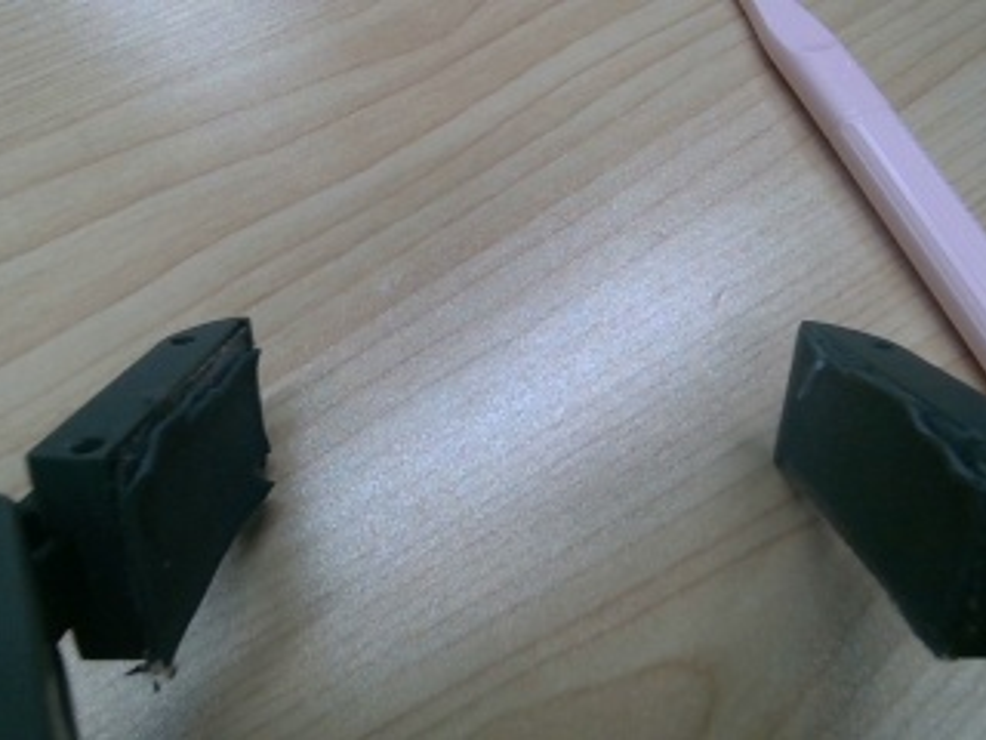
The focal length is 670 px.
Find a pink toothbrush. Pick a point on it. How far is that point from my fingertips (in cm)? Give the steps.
Where the fingertips would meet: pixel (540, 382), depth ≈ 11.2 cm
Pink toothbrush: pixel (947, 254), depth ≈ 11.7 cm
Forward = object depth − fingertip depth = 11.7 − 11.2 = 0.5 cm
Right of the fingertips ≈ 7.2 cm
Down from the fingertips ≈ -2.2 cm
Total distance = √(forward² + right² + down²) = √(0.5² + 7.2² + (-2.2)²) = 7.5 cm
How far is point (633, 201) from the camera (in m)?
0.125
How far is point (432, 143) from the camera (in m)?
0.130
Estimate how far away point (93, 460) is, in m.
0.061
